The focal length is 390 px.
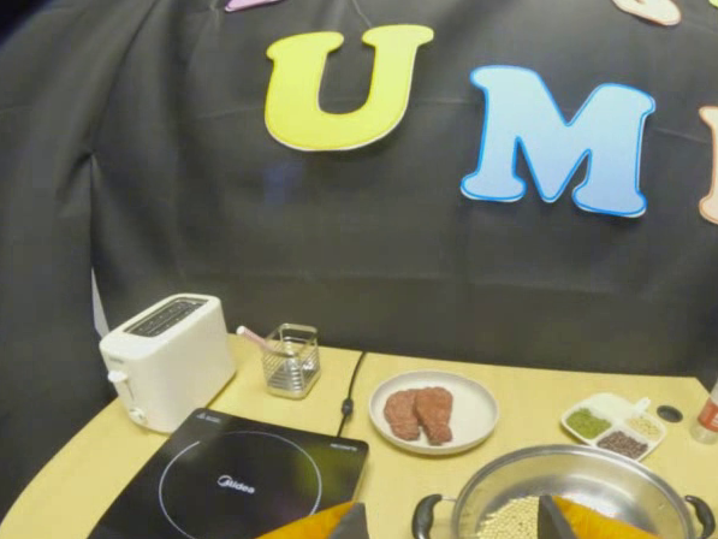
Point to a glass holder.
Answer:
(291, 359)

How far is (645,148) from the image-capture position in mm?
580

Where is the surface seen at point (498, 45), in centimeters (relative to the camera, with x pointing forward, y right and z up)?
(62.0, 23.4, 52.9)

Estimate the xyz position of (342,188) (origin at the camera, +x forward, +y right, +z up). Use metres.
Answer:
(0.781, -0.040, 0.189)

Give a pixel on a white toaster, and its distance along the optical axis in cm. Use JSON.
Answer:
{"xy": [166, 359], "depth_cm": 53.7}

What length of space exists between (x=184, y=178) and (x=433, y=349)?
0.77 m

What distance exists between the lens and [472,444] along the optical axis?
0.48 metres

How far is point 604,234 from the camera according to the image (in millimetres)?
650

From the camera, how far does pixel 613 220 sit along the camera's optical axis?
63.8 cm

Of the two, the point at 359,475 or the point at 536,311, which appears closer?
the point at 359,475

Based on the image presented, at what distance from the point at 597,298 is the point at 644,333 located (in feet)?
0.52

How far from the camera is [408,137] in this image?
720mm

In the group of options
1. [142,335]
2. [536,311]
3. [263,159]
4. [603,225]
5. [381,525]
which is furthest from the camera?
[263,159]

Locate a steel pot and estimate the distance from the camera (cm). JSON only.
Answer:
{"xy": [588, 481], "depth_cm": 35.9}

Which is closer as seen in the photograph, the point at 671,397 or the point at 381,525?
the point at 381,525

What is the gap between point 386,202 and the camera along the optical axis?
0.76 metres

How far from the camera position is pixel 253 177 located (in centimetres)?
82.5

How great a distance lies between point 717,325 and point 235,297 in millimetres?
1171

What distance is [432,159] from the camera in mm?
717

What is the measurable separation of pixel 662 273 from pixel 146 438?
1.06 m

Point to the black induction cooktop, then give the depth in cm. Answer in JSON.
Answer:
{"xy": [233, 481], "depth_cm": 40.1}
